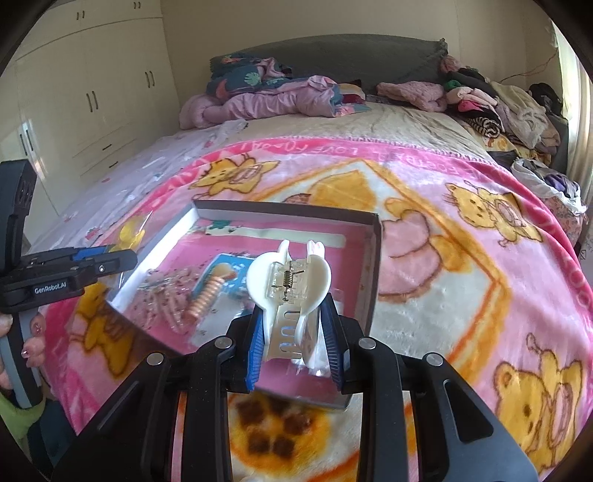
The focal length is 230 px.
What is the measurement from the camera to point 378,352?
6.8 cm

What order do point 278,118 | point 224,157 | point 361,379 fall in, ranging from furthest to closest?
point 278,118 > point 224,157 > point 361,379

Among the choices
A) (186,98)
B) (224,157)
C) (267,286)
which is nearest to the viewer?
(267,286)

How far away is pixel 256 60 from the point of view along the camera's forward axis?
1.19 m

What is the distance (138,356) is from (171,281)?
10.4cm

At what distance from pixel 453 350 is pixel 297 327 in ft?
0.56

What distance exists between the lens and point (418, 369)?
6.3 centimetres

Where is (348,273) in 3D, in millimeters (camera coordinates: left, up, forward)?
(-62, -34, 256)

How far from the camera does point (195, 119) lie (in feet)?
4.26

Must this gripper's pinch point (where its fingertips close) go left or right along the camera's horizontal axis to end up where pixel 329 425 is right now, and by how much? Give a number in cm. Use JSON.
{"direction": "right", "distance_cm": 2.7}

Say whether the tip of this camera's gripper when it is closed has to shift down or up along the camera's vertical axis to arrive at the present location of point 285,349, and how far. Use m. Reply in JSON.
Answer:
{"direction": "down", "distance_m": 0.020}

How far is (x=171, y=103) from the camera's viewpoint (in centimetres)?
212.3

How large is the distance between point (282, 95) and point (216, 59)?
4.261 feet

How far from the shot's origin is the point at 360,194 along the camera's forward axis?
1.258ft

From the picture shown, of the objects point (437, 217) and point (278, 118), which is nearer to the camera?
point (437, 217)

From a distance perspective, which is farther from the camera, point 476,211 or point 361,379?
point 476,211

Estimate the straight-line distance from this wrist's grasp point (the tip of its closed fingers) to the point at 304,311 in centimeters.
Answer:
2.2

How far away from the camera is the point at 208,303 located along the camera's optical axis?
0.753 feet

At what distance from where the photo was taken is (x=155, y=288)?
0.23 meters

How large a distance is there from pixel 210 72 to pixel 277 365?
2.77 metres

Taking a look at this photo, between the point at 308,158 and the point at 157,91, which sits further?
the point at 157,91

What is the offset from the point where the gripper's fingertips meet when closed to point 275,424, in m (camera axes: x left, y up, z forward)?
(0.017, -0.114, 0.015)

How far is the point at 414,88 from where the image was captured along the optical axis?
1067 mm

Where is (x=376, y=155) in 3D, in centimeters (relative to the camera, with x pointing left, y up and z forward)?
(-20.6, 22.2, 51.8)

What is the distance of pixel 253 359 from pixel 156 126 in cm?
289.6

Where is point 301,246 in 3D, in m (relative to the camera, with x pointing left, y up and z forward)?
(-0.010, -0.003, 0.298)

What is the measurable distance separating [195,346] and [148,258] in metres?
0.17
